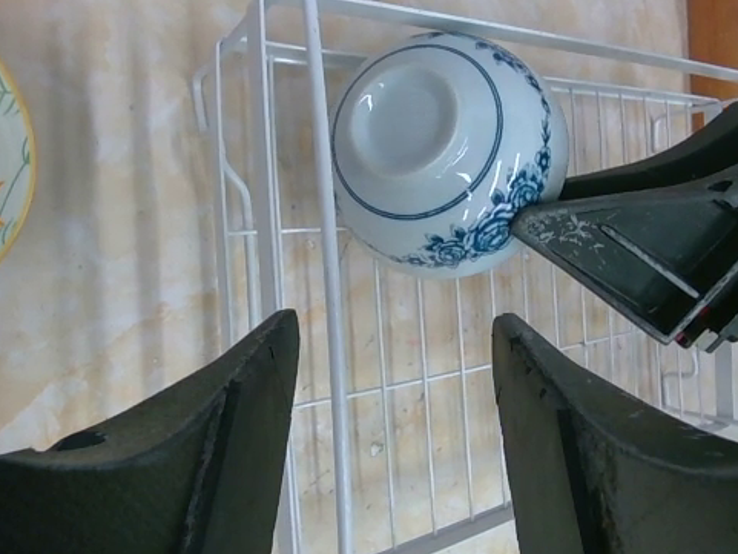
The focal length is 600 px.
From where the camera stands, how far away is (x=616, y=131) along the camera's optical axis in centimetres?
47.9

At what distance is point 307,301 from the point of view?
34.2 centimetres

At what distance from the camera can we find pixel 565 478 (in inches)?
3.35

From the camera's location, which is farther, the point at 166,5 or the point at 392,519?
the point at 392,519

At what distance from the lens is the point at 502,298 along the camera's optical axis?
0.416 m

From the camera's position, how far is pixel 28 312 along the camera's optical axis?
0.274 meters

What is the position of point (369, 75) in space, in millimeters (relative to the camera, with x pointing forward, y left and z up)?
(243, 0, 83)

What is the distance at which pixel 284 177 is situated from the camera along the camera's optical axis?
334 mm

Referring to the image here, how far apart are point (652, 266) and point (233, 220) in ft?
0.674

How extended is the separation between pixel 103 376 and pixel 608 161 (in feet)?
1.292

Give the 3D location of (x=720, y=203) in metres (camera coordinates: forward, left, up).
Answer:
(0.222, -0.135, 0.028)

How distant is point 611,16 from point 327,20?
268 mm

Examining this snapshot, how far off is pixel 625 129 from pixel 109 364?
1.379ft

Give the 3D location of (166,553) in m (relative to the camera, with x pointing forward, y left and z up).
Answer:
(0.069, 0.023, -0.031)

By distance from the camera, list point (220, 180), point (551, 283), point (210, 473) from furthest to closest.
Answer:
point (551, 283), point (220, 180), point (210, 473)

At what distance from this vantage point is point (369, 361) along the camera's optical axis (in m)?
0.363

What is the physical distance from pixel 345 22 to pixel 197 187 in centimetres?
13.6

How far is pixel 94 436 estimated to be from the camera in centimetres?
8.0

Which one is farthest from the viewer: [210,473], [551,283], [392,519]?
[551,283]

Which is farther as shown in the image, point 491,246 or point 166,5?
point 166,5

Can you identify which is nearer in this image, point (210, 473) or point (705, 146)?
point (210, 473)

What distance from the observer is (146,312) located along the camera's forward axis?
299mm

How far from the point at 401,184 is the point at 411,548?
0.825ft
